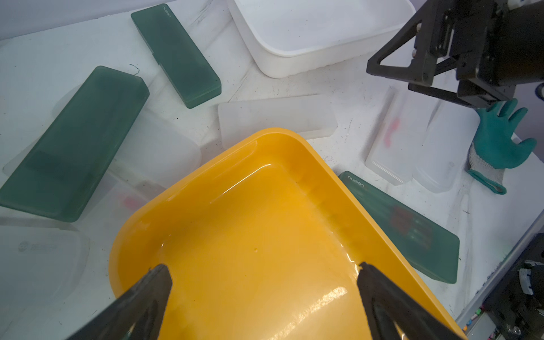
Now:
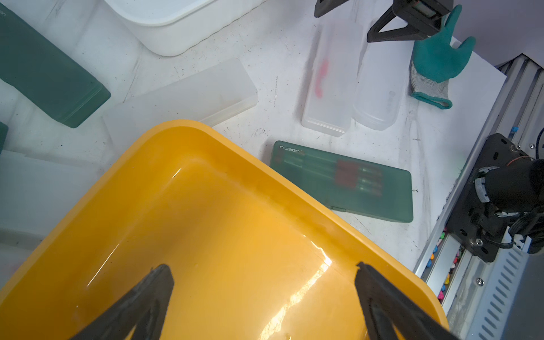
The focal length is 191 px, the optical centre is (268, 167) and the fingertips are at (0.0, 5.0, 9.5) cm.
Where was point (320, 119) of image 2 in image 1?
[385, 165]
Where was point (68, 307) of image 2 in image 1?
[156, 244]
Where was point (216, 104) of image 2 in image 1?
[303, 125]
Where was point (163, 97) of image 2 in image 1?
[264, 107]
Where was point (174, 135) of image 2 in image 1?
[273, 139]
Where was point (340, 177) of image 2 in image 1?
[394, 220]
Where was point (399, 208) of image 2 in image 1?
[443, 267]
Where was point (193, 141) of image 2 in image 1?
[283, 148]
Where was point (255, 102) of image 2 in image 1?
[330, 133]
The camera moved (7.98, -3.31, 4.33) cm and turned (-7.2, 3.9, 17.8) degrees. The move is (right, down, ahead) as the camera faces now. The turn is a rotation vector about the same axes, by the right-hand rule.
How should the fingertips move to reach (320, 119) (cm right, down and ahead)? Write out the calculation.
Match in image 1: (385, 165)
Lens distortion: small
Without the rotation = (385, 165) rotated by (7.2, -3.9, -17.8) degrees = (360, 108)
Parallax in x = 360 - 320 = 40 px
Pixels from centre = 360 - 268 = 92 px
Depth = (focal length * move right - pixels from centre * move ahead) / parallax = (191 * 7.98 - 92 * 4.33) / 40 = (1524.18 - 398.36) / 40 = 1125.82 / 40 = 28.1 cm
Right of the camera ≈ 7.7 cm
Down from the camera ≈ -6.5 cm
From the fingertips = (right, down, depth) - fingertips = (7.7, -6.5, 28.1) - (0.0, 5.0, 9.5) = (7.7, -11.5, 18.6) cm
Between the fingers? no
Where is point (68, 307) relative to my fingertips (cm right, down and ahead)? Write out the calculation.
Match in image 1: (156, 244)
Lens distortion: small
Without the rotation = (156, 244) rotated by (7.2, -3.9, -17.8) degrees = (170, 251)
Parallax in x = 170 - 68 = 102 px
Pixels from centre = 170 - 268 = -98 px
Depth = (focal length * move right - pixels from centre * move ahead) / parallax = (191 * 7.98 - (-98) * 4.33) / 102 = (1524.18 - (-424.34)) / 102 = 1948.52 / 102 = 19.1 cm
Right of the camera ≈ -20.0 cm
Down from the camera ≈ 13.2 cm
From the fingertips = (right, down, depth) - fingertips = (-20.0, 13.2, 19.1) - (0.0, 5.0, 9.5) = (-20.0, 8.2, 9.6) cm
Between the fingers? no
